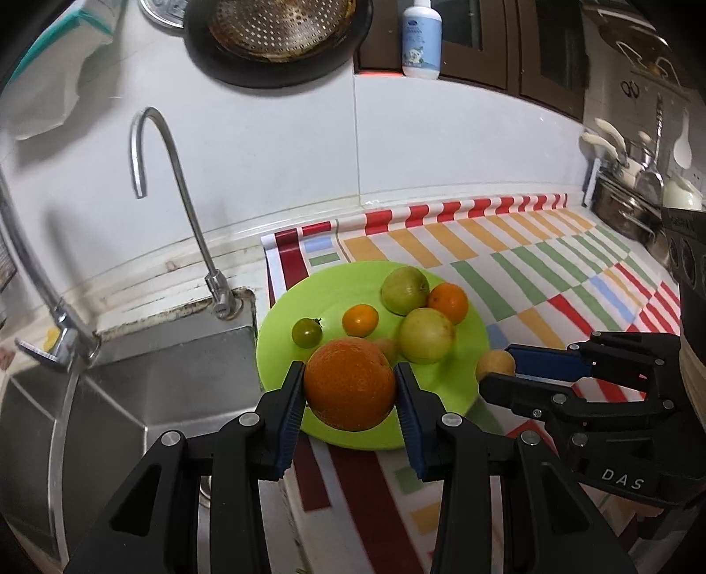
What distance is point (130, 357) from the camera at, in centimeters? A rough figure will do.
28 cm
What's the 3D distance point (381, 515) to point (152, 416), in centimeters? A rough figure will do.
45 cm
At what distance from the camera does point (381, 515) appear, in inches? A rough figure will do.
6 in
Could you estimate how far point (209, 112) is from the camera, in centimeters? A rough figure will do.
24 cm
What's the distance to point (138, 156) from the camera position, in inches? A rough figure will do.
4 in
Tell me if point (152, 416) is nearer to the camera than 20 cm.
No
